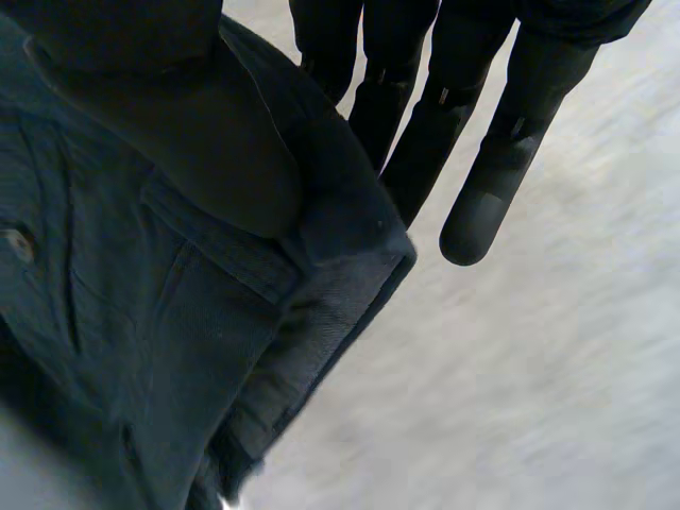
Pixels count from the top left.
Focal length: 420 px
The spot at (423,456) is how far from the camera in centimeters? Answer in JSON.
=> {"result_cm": 49.8}
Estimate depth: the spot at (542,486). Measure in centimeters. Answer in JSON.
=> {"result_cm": 48.4}
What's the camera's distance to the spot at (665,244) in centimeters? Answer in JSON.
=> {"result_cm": 51.1}
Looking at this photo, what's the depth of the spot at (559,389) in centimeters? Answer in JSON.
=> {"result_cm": 49.7}
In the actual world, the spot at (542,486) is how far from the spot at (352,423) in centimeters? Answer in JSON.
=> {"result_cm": 23.2}
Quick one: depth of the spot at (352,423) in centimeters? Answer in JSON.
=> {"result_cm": 51.0}
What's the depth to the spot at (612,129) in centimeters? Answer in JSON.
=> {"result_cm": 53.5}
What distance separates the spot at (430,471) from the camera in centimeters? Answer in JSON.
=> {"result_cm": 49.5}
